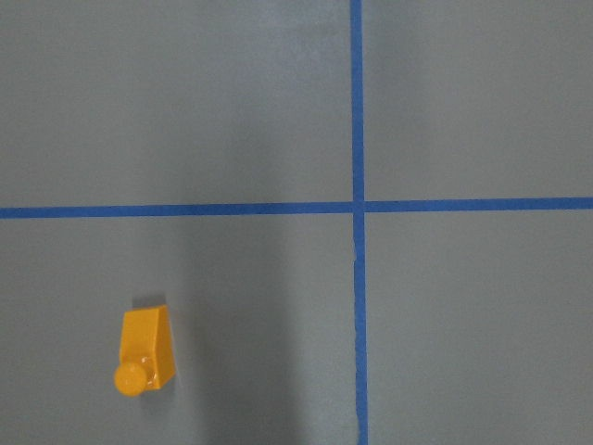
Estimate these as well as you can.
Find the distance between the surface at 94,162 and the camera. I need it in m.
Approximately 0.389 meters.
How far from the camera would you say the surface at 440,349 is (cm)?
The camera is 36.8 centimeters from the surface at 440,349.
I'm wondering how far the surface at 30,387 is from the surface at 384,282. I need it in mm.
Approximately 337 millimeters.
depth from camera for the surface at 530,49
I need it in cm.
Depth: 36.4 centimeters.
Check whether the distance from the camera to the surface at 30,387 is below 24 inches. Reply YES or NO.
YES.
